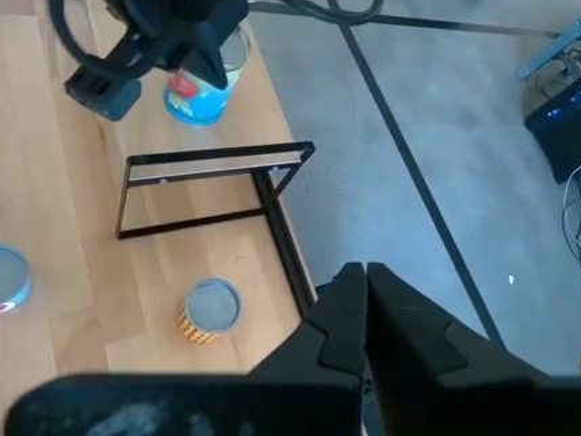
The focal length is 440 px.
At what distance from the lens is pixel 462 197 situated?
211.1cm

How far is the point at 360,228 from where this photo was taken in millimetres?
1775

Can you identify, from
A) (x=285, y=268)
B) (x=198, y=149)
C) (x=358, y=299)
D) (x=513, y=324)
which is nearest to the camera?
(x=358, y=299)

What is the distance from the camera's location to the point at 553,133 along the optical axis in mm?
2486

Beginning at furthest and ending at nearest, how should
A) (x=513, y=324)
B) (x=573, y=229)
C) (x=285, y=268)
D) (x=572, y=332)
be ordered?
1. (x=573, y=229)
2. (x=572, y=332)
3. (x=513, y=324)
4. (x=285, y=268)

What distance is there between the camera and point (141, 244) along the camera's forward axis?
0.558 metres

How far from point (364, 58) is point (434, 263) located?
1.109m

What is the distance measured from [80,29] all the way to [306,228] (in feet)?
3.724

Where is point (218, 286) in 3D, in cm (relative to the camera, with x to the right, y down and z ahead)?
(-8.3, 8.0, 51.8)

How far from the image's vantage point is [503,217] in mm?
2181

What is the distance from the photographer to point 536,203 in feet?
7.683

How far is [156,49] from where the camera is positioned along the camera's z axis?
31.6 cm

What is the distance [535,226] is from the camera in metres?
2.259

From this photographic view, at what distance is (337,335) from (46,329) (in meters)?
0.503

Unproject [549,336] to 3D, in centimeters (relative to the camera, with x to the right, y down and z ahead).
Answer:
(120.5, 55.1, 196.7)

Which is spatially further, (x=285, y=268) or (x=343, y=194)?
(x=343, y=194)

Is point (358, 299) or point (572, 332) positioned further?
point (572, 332)

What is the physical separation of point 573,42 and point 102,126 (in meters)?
2.904

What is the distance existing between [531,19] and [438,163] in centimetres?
204.5

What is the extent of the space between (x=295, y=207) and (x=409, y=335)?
1.618m

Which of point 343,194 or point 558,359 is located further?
point 558,359

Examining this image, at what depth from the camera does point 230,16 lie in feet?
0.923

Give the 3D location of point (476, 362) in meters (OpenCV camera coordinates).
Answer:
(0.026, 0.020, 0.059)
